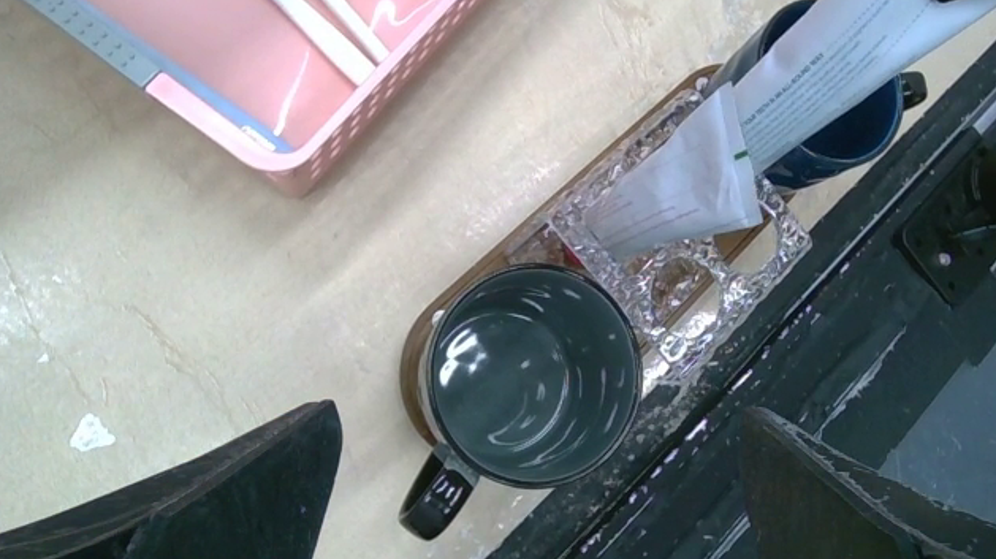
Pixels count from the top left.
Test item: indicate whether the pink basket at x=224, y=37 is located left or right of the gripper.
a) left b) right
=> a
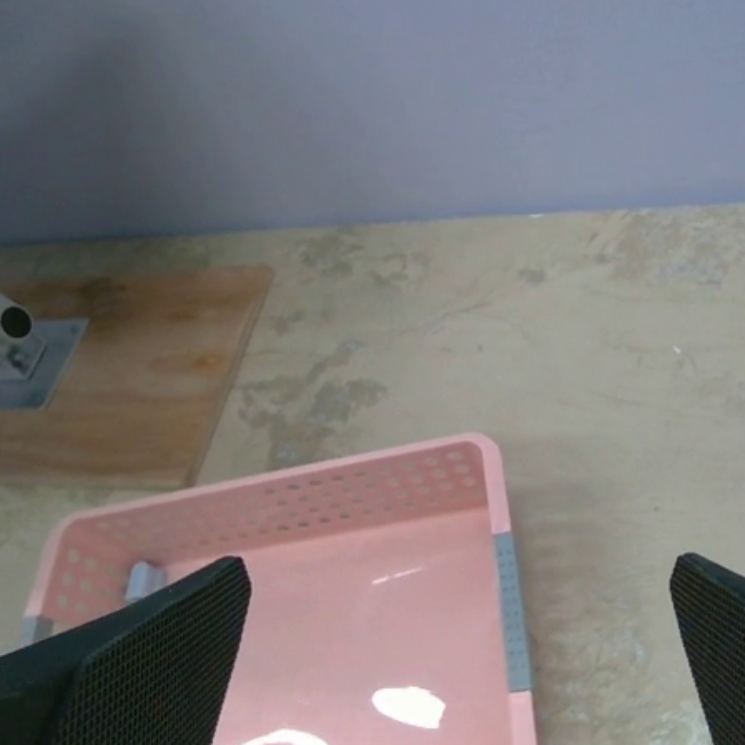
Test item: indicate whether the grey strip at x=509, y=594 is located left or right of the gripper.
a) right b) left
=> a
